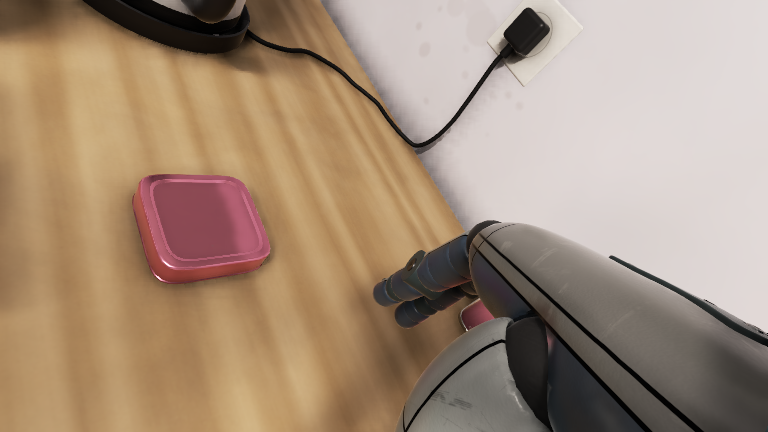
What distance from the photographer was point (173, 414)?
0.686 feet

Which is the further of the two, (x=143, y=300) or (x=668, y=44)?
(x=668, y=44)

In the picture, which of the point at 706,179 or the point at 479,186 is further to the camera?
the point at 479,186

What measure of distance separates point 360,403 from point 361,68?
0.499 metres

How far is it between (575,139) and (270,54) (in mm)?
371

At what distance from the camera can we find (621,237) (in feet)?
1.348

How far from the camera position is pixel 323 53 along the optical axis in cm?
57.0

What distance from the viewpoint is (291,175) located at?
1.231ft

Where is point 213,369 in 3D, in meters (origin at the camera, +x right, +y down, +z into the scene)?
(-0.101, 0.091, 0.234)

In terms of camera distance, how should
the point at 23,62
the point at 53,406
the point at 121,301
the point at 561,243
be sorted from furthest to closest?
the point at 23,62 > the point at 121,301 > the point at 53,406 > the point at 561,243

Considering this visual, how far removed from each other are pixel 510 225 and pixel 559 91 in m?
0.392

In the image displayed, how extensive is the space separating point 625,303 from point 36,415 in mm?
240

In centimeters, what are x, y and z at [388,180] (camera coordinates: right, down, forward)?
(0.5, -4.3, 47.3)

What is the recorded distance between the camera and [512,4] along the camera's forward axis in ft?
1.563

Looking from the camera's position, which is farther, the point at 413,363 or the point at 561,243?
the point at 413,363

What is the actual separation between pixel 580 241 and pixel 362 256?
24.9 cm

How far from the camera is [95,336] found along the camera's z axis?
0.209 meters

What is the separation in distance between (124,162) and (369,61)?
451 mm

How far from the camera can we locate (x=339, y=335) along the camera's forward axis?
0.301m

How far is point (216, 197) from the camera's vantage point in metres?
0.287

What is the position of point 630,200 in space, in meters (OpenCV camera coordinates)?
(0.252, -0.016, 0.404)

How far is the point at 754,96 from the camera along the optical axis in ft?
1.107

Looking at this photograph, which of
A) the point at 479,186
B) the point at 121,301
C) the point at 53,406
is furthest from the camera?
the point at 479,186
